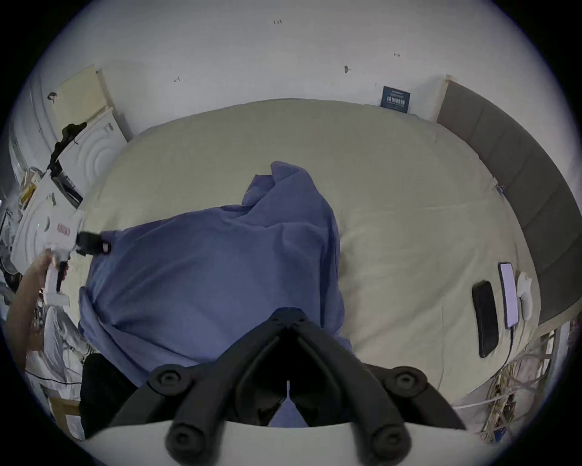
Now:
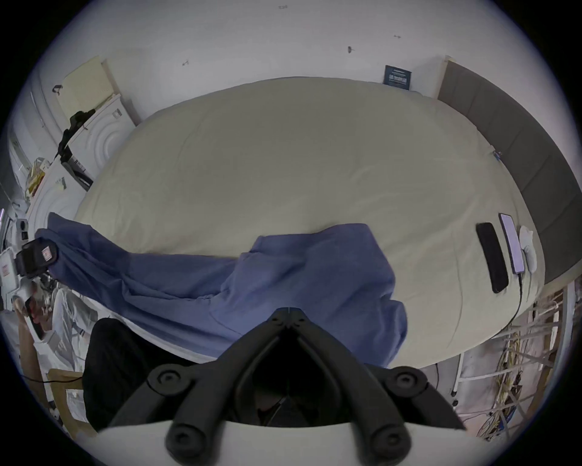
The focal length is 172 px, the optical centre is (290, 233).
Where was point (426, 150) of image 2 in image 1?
[429, 196]
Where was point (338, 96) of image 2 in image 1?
[333, 123]
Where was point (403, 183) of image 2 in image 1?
[399, 248]
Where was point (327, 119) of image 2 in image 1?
[318, 157]
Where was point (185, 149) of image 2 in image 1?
[164, 188]
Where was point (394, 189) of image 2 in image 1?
[387, 258]
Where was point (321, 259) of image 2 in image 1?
hidden
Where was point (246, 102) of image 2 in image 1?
[233, 130]
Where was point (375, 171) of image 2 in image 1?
[367, 234]
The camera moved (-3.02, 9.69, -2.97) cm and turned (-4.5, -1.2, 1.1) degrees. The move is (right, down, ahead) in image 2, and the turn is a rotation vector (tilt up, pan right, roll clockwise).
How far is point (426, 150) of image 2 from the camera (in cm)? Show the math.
In image 1: (429, 196)
Lens distortion: too large to triangulate
Estimated depth ≈ 31.4 cm
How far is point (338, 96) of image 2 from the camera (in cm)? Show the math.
In image 1: (333, 123)
Lens distortion: too large to triangulate
Estimated depth ≈ 49.0 cm
